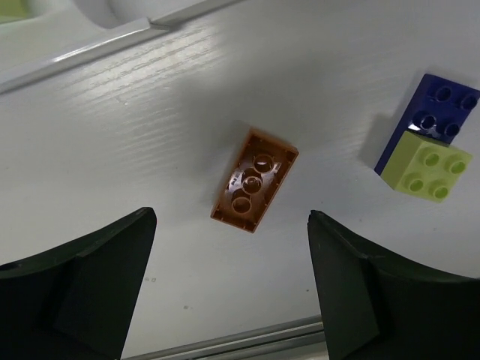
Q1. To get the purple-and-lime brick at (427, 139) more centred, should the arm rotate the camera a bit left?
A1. no

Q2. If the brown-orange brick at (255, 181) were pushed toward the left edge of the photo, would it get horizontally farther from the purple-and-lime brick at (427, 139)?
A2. yes

